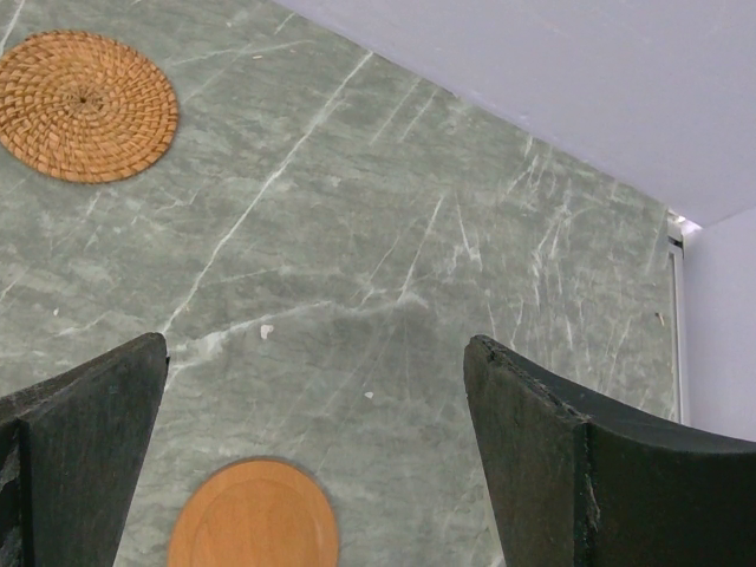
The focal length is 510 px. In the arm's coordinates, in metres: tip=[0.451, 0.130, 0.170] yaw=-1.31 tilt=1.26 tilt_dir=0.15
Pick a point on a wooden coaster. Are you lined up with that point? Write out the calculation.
Wooden coaster: pixel (256, 519)
Spot straight below the gripper: (231, 411)
Offset right in the image ~ 0.017 m
Offset up in the image ~ -0.055 m
Image right, in the arm's axes = (cos(yaw), sin(yaw)) = (cos(-1.31), sin(-1.31)) = (0.258, -0.966)
Image up, in the arm's axes = (-sin(yaw), cos(yaw)) = (0.966, 0.258)
Move = offset right * image right + offset up * image up = 0.017 * (0.258, -0.966) + (-0.055) * (0.966, 0.258) = (-0.049, -0.031) m
New position = tip + move = (0.451, 0.130) + (-0.049, -0.031) = (0.402, 0.099) m
Distance to move = sqrt((-0.049)**2 + (-0.031)**2) = 0.058 m
Lined up (within 0.02 m)? 0.058 >= 0.02, so no
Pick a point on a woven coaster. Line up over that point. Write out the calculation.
Woven coaster: pixel (79, 97)
Spot straight below the gripper: (231, 411)
Offset right in the image ~ -0.108 m
Offset up in the image ~ 0.181 m
Image right, in the arm's axes = (cos(yaw), sin(yaw)) = (cos(-1.31), sin(-1.31)) = (0.258, -0.966)
Image up, in the arm's axes = (-sin(yaw), cos(yaw)) = (0.966, 0.258)
Move = offset right * image right + offset up * image up = -0.108 * (0.258, -0.966) + 0.181 * (0.966, 0.258) = (0.147, 0.151) m
New position = tip + move = (0.451, 0.130) + (0.147, 0.151) = (0.598, 0.281) m
Distance to move = sqrt(0.147**2 + 0.151**2) = 0.211 m
Already lined up (within 0.02 m)? 0.211 >= 0.02, so no
